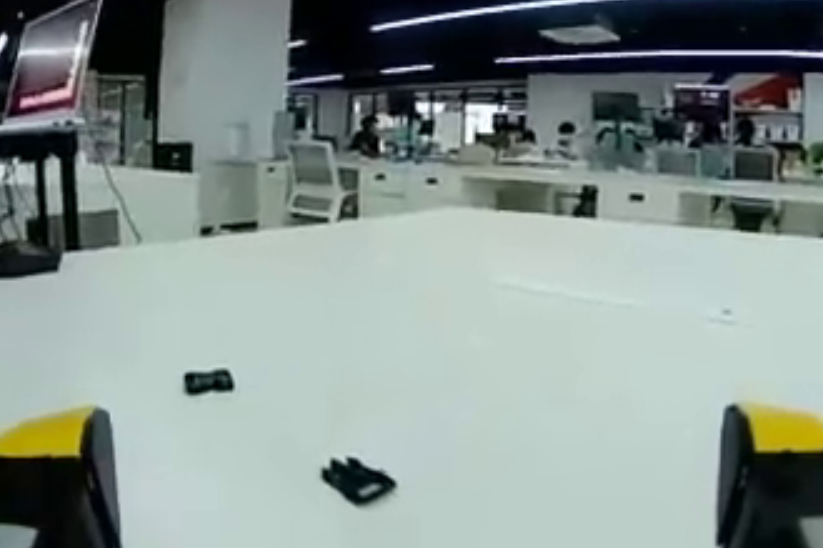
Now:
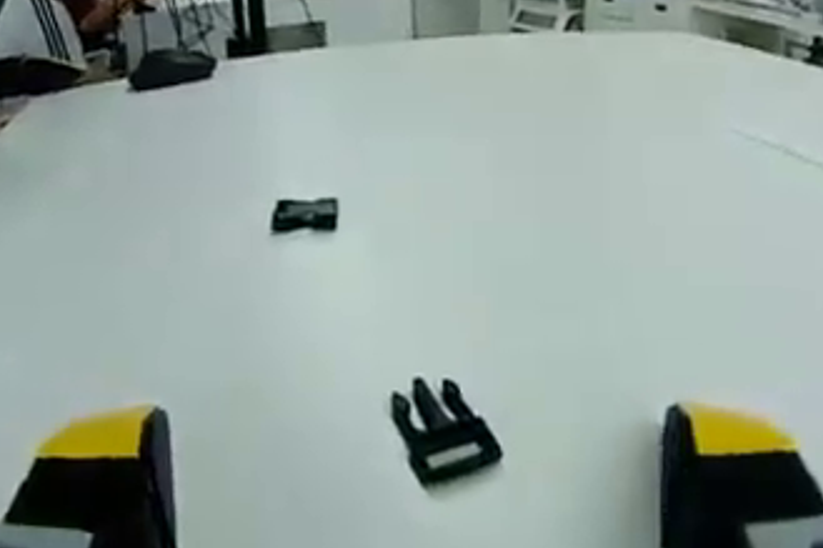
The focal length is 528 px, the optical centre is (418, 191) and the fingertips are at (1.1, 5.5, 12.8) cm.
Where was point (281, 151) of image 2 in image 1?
[160, 336]
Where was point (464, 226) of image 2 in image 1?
[324, 381]
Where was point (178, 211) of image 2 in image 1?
[101, 383]
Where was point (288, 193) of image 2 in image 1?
[191, 368]
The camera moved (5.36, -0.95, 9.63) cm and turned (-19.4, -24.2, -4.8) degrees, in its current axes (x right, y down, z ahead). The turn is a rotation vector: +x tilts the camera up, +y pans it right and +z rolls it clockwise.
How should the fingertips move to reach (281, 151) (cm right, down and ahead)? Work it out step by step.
Match in image 1: (160, 336)
Lens distortion: too large to triangulate
Estimated depth ~ 32.1 cm
Right of the camera ~ -8.5 cm
Down from the camera ~ -2.5 cm
Offset = (right, down, depth) - fingertips = (-8.5, -2.5, 32.1) - (1.1, 5.5, 12.8) = (-9.6, -8.0, 19.3) cm
Between the fingers? no
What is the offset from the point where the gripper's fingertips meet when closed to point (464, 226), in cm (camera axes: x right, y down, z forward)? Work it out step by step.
Match in image 1: (324, 381)
Lens distortion: too large to triangulate
Estimated depth ~ 23.0 cm
Right of the camera = (x - centre x) * depth / focal length = (464 - 418) * 23.0 / 528 = 2.0 cm
Down from the camera = (y - centre y) * depth / focal length = (226 - 191) * 23.0 / 528 = 1.5 cm
Offset = (right, down, depth) - fingertips = (2.0, 1.5, 23.0) - (1.1, 5.5, 12.8) = (0.9, -4.0, 10.2) cm
Between the fingers? no
